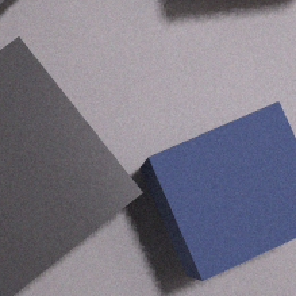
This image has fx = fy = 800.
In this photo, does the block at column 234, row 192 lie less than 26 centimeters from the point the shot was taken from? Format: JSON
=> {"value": true}
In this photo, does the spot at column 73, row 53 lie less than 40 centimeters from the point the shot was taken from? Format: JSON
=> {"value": true}
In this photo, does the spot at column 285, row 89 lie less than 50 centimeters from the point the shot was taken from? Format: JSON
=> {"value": true}
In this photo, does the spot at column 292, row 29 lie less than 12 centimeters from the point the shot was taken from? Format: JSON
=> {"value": false}
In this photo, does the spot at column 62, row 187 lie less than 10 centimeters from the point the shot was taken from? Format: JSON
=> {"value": false}
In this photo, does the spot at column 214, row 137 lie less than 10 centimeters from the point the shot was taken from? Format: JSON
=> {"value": false}
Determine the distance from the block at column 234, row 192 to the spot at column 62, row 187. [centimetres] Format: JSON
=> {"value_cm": 4.0}
